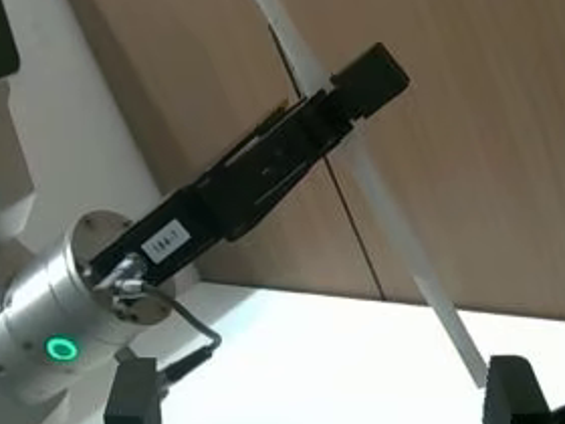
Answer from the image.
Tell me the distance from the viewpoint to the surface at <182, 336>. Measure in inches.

About 34.8 inches

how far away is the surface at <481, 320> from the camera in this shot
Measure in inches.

About 26.1 inches

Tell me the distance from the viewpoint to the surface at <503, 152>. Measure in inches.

About 22.7 inches

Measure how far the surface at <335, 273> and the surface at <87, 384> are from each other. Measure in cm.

About 29.5 centimeters

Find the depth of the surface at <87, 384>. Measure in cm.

About 85.6 centimeters

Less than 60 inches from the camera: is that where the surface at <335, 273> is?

Yep

